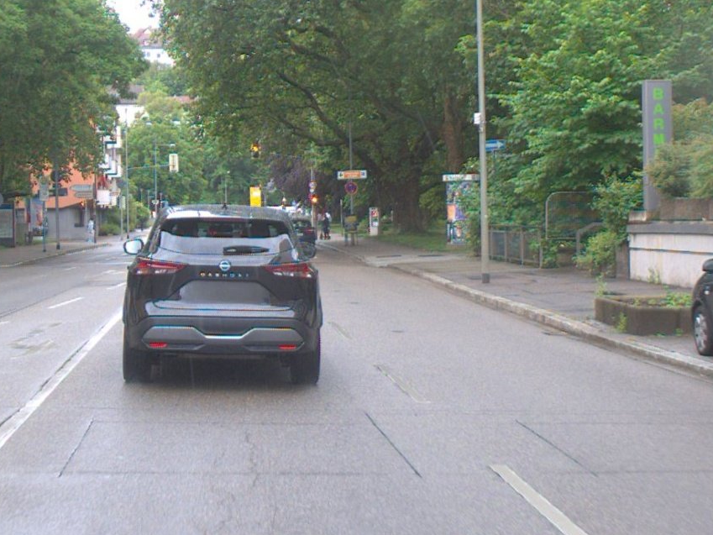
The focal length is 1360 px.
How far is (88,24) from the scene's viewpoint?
159ft

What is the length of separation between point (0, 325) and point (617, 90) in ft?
61.2

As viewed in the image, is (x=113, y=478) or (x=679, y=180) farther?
(x=679, y=180)

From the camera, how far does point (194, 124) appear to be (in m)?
78.1

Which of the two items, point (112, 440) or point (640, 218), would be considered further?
point (640, 218)

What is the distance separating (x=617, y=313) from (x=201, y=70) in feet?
158

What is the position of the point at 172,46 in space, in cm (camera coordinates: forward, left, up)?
(7329, 1004, 1151)

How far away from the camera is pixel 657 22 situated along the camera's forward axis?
40145 mm

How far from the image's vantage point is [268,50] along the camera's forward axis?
6317 cm

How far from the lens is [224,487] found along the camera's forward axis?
763cm

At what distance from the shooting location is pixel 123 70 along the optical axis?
48981 millimetres

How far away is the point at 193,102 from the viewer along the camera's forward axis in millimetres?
77891

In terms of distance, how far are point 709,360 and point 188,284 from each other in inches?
232

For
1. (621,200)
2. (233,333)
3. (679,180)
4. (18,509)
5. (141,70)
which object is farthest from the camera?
(141,70)

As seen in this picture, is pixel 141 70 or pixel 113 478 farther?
pixel 141 70

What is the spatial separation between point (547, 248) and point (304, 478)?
2647 centimetres

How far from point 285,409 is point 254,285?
1164mm

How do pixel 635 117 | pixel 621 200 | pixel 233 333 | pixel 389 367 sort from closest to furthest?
1. pixel 233 333
2. pixel 389 367
3. pixel 621 200
4. pixel 635 117

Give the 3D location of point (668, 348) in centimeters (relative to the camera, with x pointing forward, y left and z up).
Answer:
(1604, -359, -88)

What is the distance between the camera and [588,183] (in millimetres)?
33682

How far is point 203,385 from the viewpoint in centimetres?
1197

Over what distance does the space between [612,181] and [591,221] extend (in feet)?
19.0

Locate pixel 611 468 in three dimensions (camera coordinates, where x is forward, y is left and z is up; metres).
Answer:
(8.53, -1.56, -1.17)
